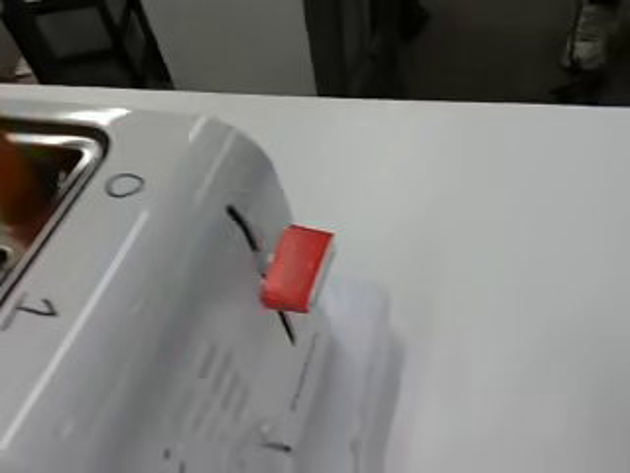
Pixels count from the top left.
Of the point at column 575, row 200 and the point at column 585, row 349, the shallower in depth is the point at column 585, row 349.
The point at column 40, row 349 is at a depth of 17 cm.
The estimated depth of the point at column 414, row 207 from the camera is 47 cm.
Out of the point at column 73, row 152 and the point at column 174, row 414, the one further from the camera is the point at column 73, row 152.
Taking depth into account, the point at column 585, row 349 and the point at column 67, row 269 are 32 cm apart.
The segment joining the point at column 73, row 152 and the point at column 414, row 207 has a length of 30 cm.
